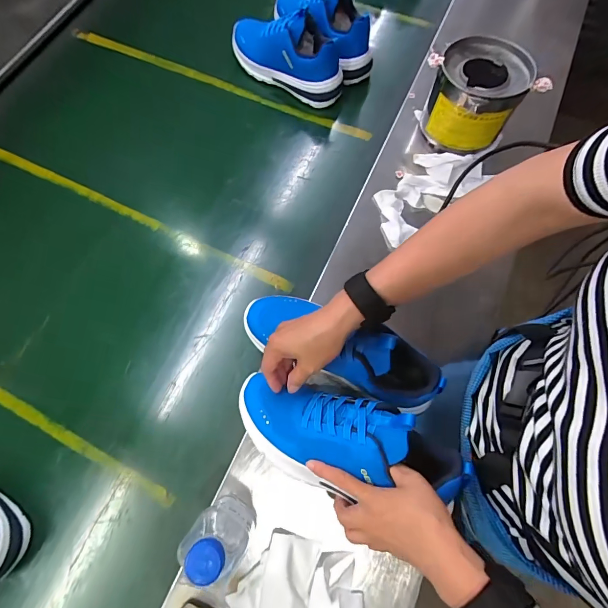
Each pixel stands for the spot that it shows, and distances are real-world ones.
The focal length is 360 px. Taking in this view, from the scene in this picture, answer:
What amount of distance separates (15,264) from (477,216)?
739 millimetres

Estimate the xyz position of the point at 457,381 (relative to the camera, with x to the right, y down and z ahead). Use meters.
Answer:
(0.227, 0.116, 0.546)

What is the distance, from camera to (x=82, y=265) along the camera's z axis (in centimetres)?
65.8

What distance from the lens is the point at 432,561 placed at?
30.2cm

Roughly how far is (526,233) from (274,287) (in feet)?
1.196

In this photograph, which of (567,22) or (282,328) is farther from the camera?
(567,22)

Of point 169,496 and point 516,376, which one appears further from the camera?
point 169,496

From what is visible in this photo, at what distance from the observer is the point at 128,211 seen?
2.049ft

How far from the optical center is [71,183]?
63.7cm

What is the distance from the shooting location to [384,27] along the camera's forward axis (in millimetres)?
879

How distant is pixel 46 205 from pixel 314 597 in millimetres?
739

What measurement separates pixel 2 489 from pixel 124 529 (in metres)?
0.180

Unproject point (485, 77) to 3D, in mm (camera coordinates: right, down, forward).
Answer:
(284, -355, 598)

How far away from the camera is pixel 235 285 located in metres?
0.586

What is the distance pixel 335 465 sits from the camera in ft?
1.237

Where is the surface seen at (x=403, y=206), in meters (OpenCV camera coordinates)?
(0.163, -0.160, 0.613)

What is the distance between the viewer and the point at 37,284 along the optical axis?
0.639m

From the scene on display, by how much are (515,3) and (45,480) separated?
1.579 meters

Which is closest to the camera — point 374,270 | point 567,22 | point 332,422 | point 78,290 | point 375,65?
point 374,270

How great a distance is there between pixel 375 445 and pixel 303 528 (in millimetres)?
184

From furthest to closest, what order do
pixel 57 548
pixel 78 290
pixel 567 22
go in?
pixel 567 22 > pixel 78 290 > pixel 57 548

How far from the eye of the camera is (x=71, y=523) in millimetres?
457

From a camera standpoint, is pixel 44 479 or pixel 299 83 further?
pixel 299 83
